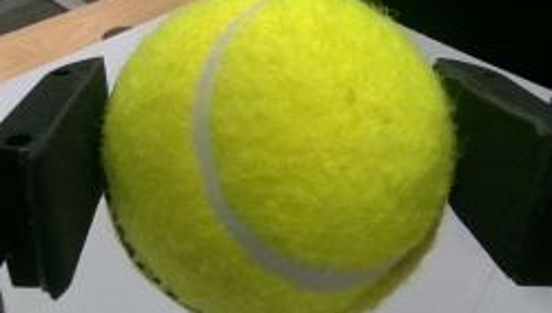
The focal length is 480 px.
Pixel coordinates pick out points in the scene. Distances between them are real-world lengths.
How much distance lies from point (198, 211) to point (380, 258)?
26 mm

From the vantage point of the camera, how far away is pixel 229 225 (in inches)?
2.48

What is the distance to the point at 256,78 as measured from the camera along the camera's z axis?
0.200 ft

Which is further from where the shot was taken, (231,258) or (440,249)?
(440,249)

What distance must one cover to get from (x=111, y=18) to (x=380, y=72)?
0.530 m

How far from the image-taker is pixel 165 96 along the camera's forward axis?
0.211ft

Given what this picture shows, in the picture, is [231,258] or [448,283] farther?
[448,283]

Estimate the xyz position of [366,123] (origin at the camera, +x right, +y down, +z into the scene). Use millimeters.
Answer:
(12, -4, 64)

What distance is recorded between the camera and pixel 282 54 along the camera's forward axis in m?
0.062

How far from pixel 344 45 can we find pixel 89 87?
0.171ft

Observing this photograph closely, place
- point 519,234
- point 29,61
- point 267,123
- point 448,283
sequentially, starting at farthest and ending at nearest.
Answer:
point 29,61 > point 448,283 > point 519,234 > point 267,123

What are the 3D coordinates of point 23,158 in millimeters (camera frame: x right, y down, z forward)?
(-37, 0, 68)

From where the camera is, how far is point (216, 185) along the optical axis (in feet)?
0.203

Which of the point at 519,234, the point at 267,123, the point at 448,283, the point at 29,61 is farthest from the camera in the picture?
the point at 29,61

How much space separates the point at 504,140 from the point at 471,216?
0.057ft

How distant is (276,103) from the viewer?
61mm

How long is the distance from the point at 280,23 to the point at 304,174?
2.1 cm

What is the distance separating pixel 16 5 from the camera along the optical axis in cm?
171.7

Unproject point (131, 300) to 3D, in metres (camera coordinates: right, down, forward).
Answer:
(-0.084, 0.084, 0.278)

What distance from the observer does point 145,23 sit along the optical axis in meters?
0.536

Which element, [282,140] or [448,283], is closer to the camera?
[282,140]

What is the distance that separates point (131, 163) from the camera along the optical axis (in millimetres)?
68
